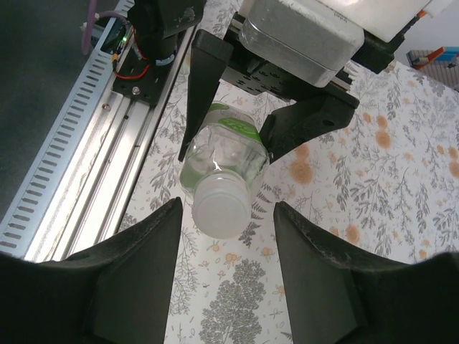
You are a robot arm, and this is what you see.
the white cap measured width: 3.1 cm
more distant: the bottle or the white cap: the bottle
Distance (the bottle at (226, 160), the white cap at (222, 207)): 3.9 cm
